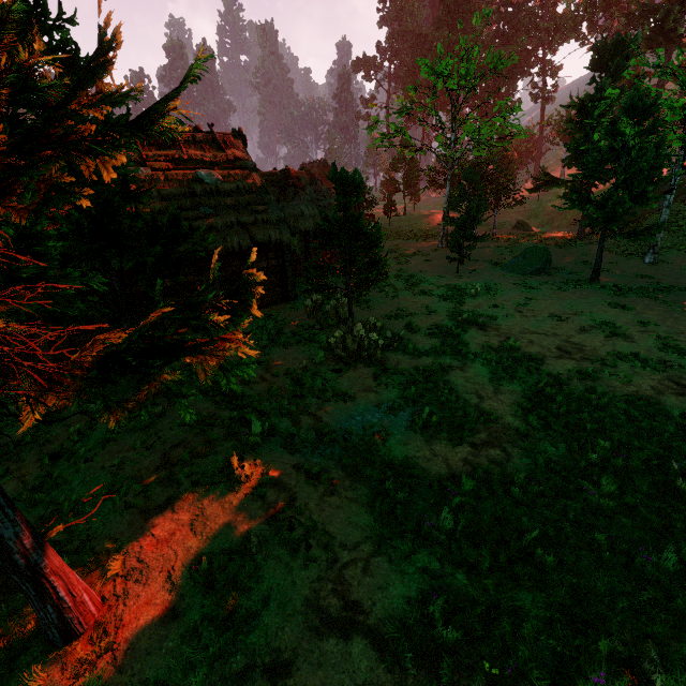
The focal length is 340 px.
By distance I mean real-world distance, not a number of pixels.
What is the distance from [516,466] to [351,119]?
8923 cm

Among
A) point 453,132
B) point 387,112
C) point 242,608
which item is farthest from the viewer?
point 387,112

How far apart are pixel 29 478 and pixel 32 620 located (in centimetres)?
380

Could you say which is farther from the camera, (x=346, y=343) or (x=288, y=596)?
(x=346, y=343)

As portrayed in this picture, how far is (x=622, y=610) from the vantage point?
4270mm

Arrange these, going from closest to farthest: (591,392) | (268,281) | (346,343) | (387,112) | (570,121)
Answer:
(591,392), (346,343), (268,281), (570,121), (387,112)

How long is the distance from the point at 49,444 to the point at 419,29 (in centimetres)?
7574

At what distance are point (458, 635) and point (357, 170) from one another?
1154 centimetres

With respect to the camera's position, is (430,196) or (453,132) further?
(430,196)

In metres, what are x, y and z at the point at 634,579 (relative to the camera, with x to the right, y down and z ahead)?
(4.12, 3.35, 4.86)

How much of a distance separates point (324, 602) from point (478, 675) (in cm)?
183

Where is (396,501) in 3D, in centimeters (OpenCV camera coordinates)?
(98, 292, 632)

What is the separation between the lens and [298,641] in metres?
4.00

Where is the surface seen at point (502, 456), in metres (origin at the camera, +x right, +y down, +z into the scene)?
(3.47, 2.47, 7.48)

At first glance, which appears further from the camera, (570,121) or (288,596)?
(570,121)

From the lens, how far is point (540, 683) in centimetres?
349

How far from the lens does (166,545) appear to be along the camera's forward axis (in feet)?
16.9

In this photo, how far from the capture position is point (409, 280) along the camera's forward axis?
21562 millimetres

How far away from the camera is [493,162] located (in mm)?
26469

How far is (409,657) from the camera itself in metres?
3.81

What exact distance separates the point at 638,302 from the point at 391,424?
1470 cm

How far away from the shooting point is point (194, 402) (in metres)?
8.96

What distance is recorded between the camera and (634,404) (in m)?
8.73
